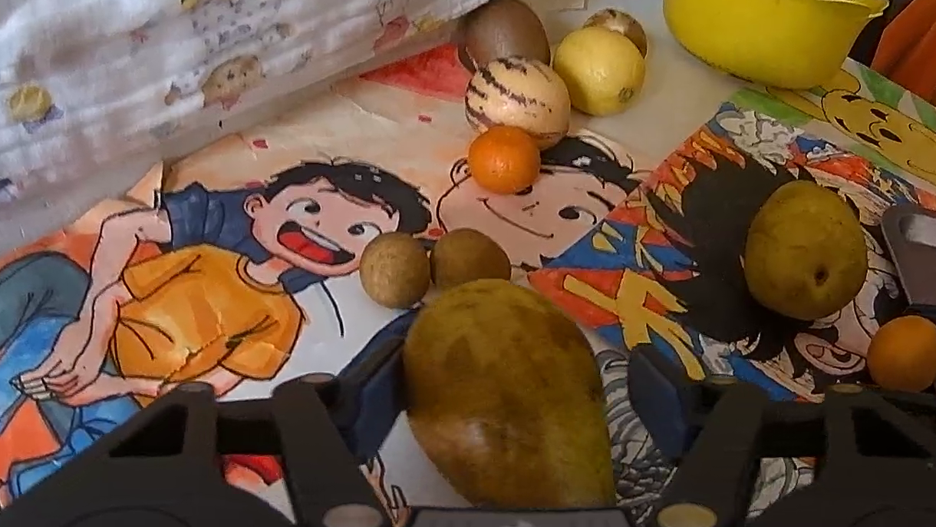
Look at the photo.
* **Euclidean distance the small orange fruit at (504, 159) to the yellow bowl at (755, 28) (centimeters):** 25.1
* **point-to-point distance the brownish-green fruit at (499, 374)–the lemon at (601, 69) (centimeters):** 24.0
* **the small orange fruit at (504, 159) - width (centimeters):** 3.3
